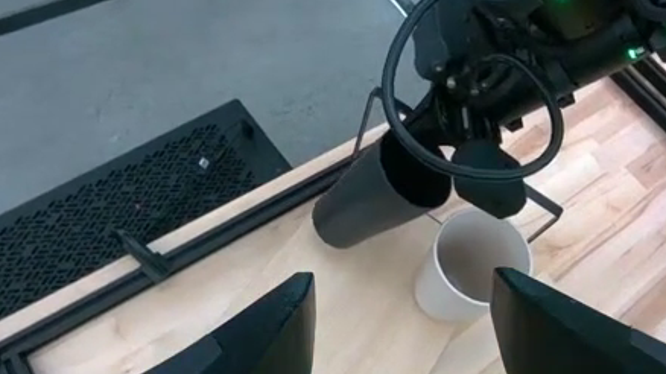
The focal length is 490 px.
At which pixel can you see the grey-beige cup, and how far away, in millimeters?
(469,265), 472 millimeters

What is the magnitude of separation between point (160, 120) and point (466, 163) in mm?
1443

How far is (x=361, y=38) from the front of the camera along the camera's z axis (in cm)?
185.8

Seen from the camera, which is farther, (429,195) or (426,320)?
(426,320)

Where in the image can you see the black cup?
[374,199]

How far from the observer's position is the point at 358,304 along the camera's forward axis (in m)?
0.50

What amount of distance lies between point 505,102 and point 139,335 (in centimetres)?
41.6

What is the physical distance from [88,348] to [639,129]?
30.56 inches

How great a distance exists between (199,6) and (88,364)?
5.337ft

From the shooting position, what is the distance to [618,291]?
1.925 ft

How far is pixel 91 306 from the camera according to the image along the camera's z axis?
50.3cm

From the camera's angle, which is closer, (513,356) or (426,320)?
(513,356)

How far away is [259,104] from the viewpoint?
1.67 m

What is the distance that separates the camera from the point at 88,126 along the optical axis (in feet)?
5.16

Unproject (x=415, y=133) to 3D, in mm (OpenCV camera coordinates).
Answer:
(69, -44, 408)

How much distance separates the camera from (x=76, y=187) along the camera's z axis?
0.87 m

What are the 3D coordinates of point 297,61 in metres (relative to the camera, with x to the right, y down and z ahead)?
(-0.124, -0.444, 1.777)

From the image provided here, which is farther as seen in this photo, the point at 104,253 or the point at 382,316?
the point at 104,253

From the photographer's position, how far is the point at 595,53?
0.997 ft
